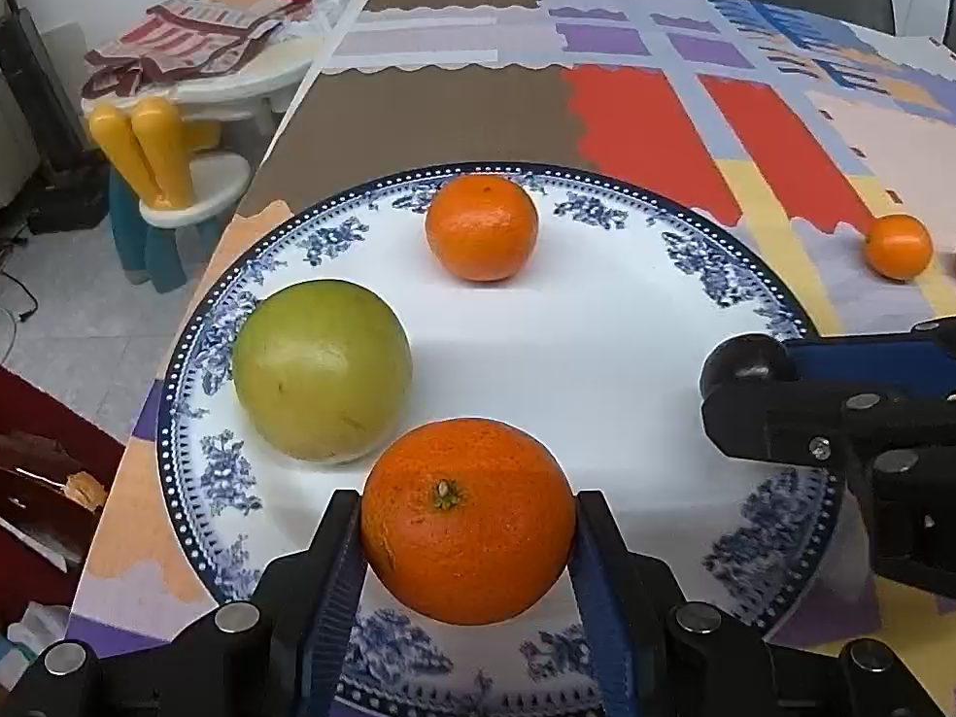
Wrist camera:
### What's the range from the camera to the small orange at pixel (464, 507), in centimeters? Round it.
About 10 centimeters.

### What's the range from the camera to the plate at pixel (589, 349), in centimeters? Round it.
About 19 centimeters.

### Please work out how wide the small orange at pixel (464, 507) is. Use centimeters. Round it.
Probably around 4 centimeters.

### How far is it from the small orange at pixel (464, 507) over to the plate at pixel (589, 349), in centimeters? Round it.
Looks like 11 centimeters.

